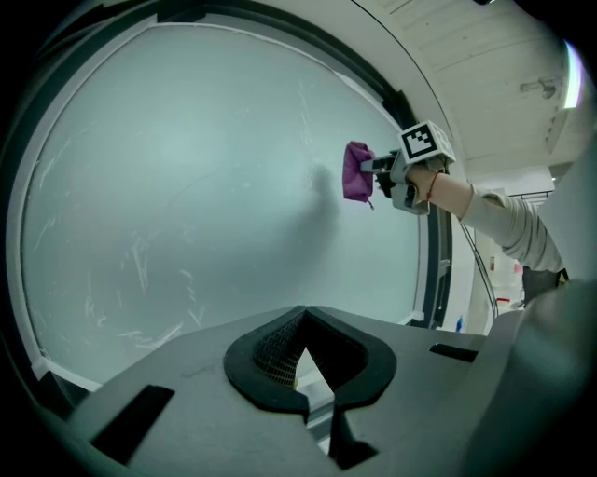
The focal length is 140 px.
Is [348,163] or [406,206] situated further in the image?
[348,163]

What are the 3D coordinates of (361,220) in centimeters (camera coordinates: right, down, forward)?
(18.7, -5.3, 41.2)

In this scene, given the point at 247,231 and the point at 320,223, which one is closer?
the point at 247,231

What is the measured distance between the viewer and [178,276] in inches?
7.53

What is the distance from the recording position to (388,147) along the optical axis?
1.841ft

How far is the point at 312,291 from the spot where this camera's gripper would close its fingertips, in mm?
220

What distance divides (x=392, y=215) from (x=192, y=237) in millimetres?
651

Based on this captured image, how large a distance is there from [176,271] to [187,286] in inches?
1.22

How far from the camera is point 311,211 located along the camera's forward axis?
323 mm

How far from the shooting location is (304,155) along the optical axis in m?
0.320

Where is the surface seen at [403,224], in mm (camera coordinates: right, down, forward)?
(487, -59, 581)

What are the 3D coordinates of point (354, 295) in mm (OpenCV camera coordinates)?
(160, 175, 390)

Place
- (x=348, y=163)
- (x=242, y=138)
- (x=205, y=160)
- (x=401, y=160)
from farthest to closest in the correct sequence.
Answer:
1. (x=348, y=163)
2. (x=242, y=138)
3. (x=205, y=160)
4. (x=401, y=160)

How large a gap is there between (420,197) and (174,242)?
0.439m

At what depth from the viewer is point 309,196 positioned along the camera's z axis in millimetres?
322

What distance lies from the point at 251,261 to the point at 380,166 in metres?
0.316

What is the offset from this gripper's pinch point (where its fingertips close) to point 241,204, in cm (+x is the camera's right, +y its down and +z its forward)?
(-11.9, -11.5, 13.9)

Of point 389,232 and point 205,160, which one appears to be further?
point 389,232

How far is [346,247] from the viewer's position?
1.231ft

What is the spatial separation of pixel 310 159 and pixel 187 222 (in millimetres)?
302

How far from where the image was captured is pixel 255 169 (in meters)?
0.262

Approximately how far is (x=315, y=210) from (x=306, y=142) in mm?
184

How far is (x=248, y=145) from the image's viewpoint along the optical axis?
0.255 m

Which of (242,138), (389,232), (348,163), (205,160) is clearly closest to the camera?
(205,160)

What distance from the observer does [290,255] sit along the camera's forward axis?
29.4 centimetres

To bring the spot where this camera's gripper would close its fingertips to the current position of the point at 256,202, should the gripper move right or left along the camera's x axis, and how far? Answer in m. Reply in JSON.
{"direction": "left", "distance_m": 0.093}

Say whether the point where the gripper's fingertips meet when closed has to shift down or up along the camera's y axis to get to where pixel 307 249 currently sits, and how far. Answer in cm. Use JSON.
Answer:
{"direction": "up", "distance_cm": 2.7}
